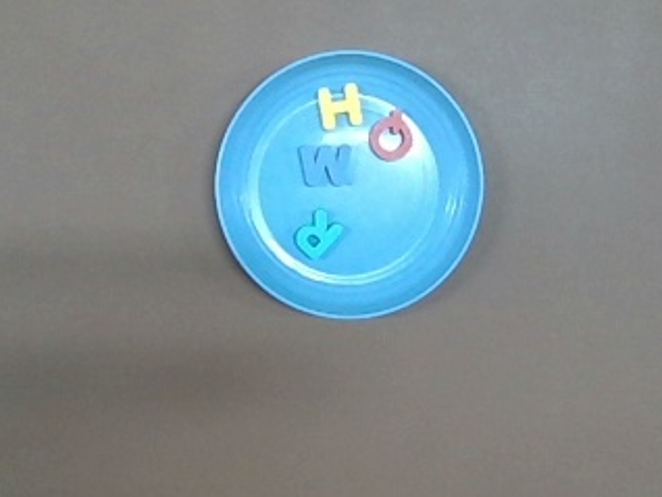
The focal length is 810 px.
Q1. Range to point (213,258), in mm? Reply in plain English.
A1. The range from the camera to point (213,258) is 623 millimetres.

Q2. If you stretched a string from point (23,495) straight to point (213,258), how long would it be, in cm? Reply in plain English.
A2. Measured in 3D, the distance from point (23,495) to point (213,258) is 25.0 centimetres.

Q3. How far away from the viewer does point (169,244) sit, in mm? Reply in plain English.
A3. The distance from the camera to point (169,244) is 622 millimetres.

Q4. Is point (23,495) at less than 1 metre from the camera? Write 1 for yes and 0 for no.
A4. 1

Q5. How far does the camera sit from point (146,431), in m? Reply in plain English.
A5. From where the picture was taken, point (146,431) is about 0.639 metres away.

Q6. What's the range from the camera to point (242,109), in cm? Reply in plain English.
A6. In camera coordinates, point (242,109) has a depth of 58.6 centimetres.

